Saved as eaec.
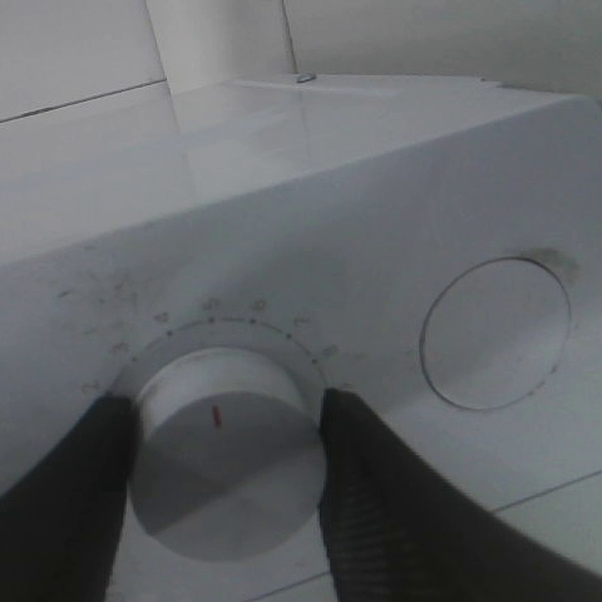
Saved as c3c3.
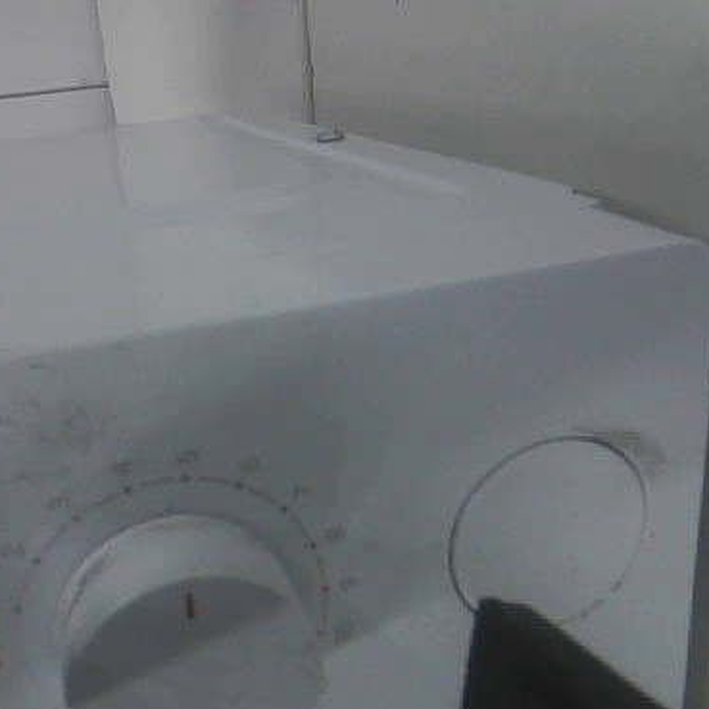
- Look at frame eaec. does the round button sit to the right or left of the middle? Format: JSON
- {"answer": "right"}
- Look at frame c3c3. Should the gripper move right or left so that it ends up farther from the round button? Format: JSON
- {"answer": "left"}
